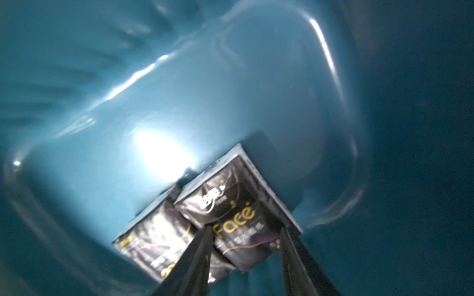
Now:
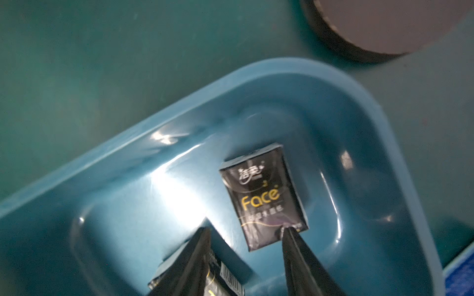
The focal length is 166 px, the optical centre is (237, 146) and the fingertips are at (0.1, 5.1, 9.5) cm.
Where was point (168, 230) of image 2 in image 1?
[138, 180]
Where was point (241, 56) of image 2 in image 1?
out of view
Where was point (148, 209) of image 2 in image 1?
[108, 156]
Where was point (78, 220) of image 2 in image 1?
[12, 166]
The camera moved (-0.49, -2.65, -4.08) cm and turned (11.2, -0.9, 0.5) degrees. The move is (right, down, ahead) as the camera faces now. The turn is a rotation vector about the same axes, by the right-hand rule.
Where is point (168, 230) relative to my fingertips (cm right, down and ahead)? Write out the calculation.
Same point in image 1: (138, 180)
Lens distortion: small
Corrected for the turn = (138, 180) rotated by (-11.2, 0.9, -0.5) degrees = (136, 216)
Parallax in x = 136 − 168 = -32 px
Pixels from centre = 136 − 237 = -101 px
Depth = (focal length × move right − pixels from centre × move ahead) / parallax = (166 × (-0.49) − (-101) × (-4.08)) / (-32) = (-81.34 − 412.08) / (-32) = -493.42 / (-32) = 15.4 cm
Right of the camera ≈ -6.4 cm
Down from the camera ≈ 7.2 cm
Offset = (right, down, depth) − fingertips = (-6.4, 7.2, 15.4) − (0.1, 5.1, 9.5) = (-6.5, 2.1, 5.9) cm
Is that point where the fingertips would close? no
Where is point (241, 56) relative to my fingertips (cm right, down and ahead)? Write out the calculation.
Same point in image 1: out of view, so can't triangulate
Depth ≈ 13.7 cm
Right of the camera ≈ 0.3 cm
Down from the camera ≈ -6.9 cm
Offset = (right, down, depth) − fingertips = (0.3, -6.9, 13.7) − (0.1, 5.1, 9.5) = (0.2, -12.0, 4.2) cm
Is that point where the fingertips would close? no
